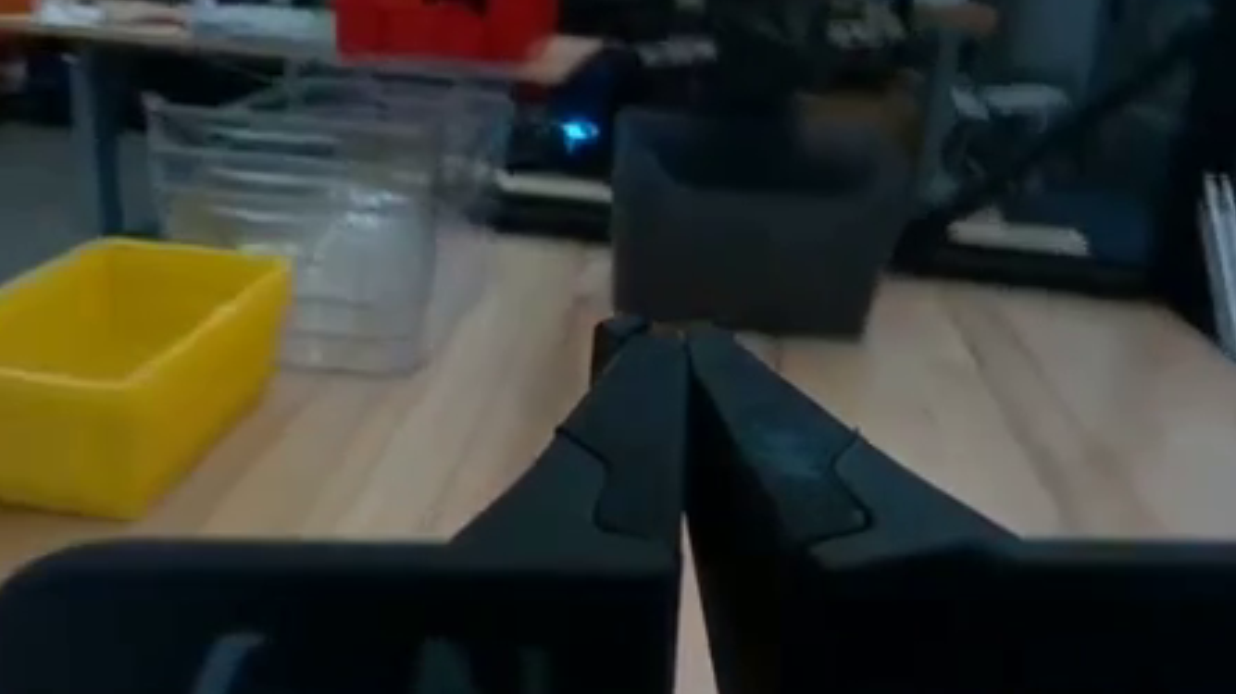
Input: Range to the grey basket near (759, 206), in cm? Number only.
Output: 57.8
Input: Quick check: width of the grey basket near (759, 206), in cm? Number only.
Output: 18.1
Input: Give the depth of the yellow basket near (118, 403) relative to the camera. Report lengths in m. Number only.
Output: 0.363
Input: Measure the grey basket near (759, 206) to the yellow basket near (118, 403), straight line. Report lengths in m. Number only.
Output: 0.375
